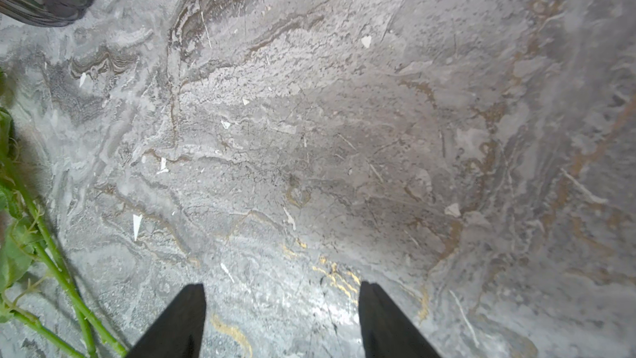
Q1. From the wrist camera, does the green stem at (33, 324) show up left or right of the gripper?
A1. left

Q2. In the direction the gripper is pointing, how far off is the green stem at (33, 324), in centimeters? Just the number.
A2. 7.7

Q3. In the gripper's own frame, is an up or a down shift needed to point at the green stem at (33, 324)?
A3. down

